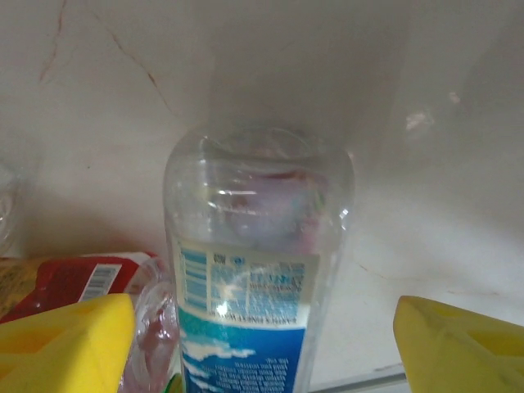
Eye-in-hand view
wrist camera vertical offset from the tool axis to the bottle at (259,192)
Measure in cm. Round it. You need 3 centimeters up.
How much does the wrist need to advance for the fingertips to be even with the bottle at (259,192)? Measure in cm. Round it. 1 centimeter or so.
